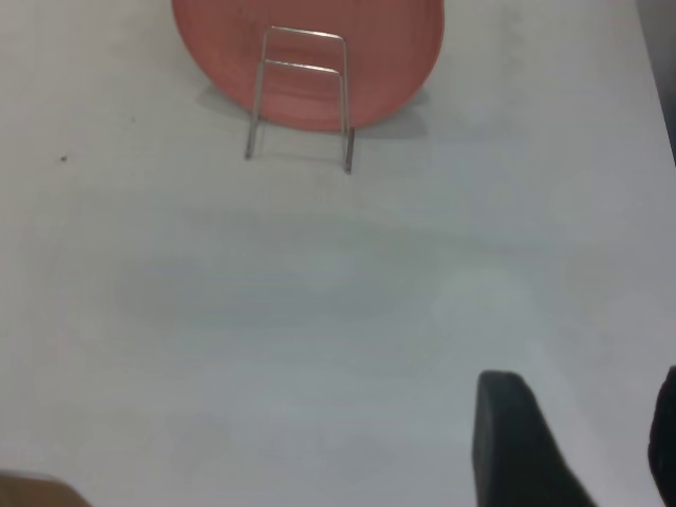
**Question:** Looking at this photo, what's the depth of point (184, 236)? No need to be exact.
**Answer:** about 49cm

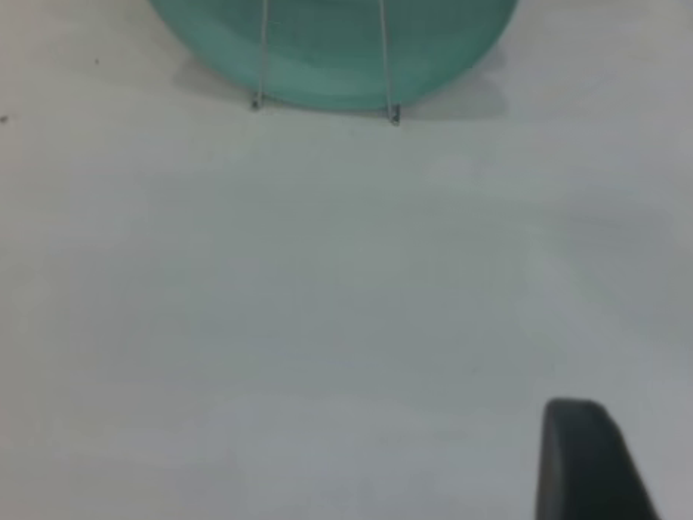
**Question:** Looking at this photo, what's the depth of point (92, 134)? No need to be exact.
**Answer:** about 52cm

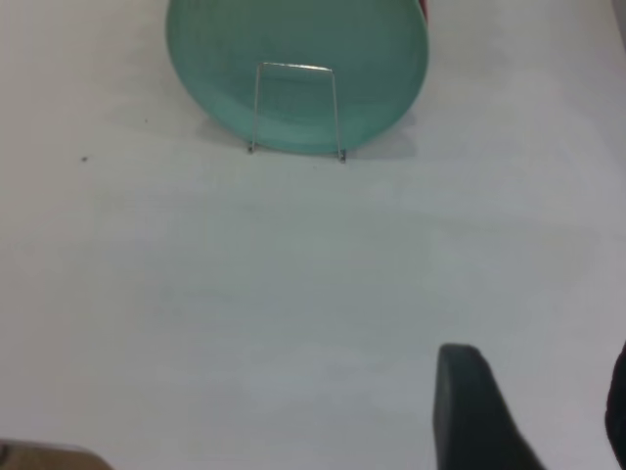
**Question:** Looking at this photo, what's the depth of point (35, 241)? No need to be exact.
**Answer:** about 49cm

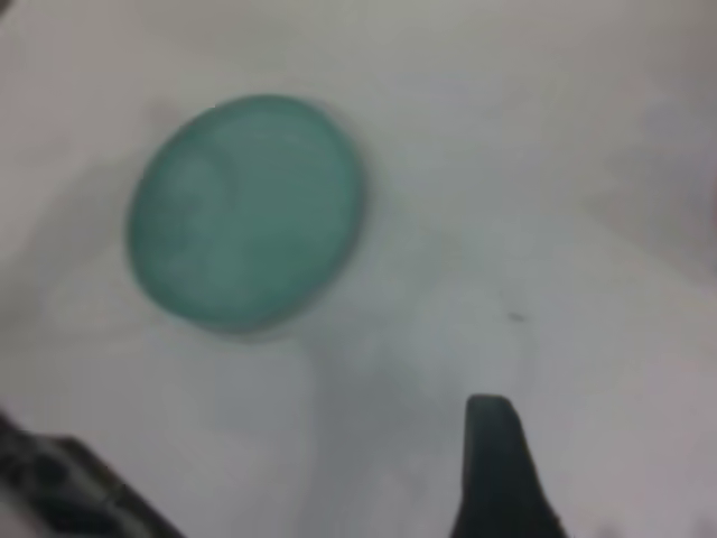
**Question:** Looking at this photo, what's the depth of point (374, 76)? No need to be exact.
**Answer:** about 56cm

